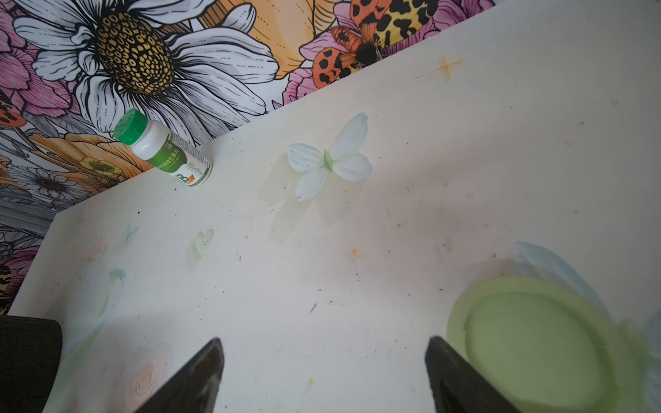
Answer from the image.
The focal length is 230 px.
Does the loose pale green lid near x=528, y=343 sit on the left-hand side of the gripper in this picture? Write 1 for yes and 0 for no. 0
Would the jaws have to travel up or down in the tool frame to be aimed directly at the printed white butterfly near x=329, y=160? Up
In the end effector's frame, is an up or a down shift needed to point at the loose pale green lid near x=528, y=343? Down
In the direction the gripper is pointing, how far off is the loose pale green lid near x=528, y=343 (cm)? About 2.7 centimetres
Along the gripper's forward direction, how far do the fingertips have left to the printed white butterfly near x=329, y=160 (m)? About 0.195 metres
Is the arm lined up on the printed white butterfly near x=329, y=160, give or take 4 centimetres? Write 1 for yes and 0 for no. 1
